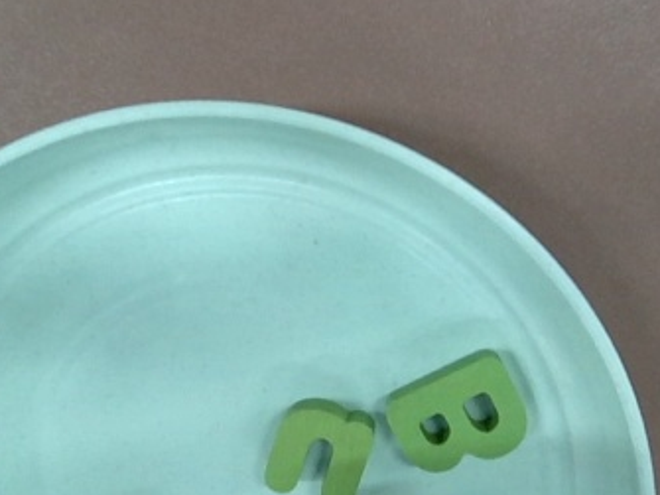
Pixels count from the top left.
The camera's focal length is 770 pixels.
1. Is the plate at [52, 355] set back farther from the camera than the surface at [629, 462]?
Yes.
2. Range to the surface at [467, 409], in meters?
Approx. 0.183 meters.
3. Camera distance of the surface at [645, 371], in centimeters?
Approx. 18.6 centimeters.
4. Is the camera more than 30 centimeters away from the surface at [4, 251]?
No.
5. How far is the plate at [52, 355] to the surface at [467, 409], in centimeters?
Approx. 10.5 centimeters.
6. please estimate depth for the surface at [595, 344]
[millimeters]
Approx. 159 millimeters.
